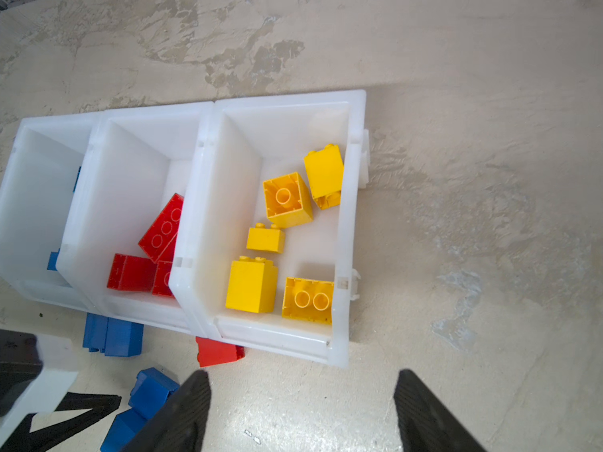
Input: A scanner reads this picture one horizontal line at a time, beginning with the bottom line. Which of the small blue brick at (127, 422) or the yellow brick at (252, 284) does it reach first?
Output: the small blue brick
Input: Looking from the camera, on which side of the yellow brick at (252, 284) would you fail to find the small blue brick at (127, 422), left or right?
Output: right
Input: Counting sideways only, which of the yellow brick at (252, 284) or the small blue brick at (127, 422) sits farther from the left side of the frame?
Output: the yellow brick
